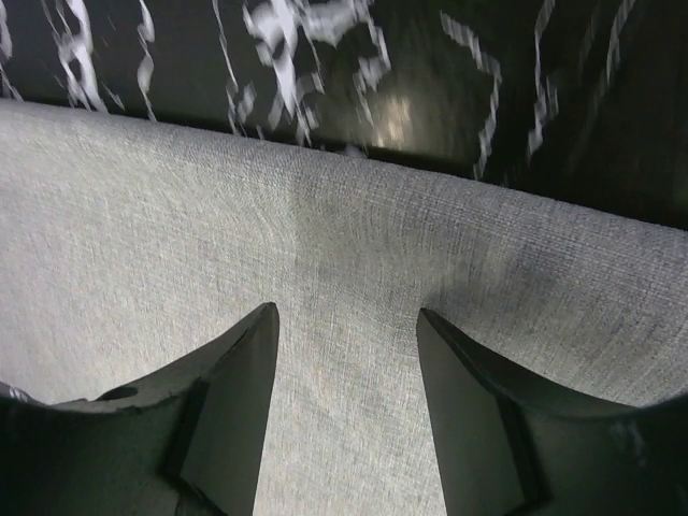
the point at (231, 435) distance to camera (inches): 4
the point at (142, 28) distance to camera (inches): 6
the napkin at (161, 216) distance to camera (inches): 7
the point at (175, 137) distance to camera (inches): 7
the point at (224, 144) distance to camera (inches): 6
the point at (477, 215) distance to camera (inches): 5
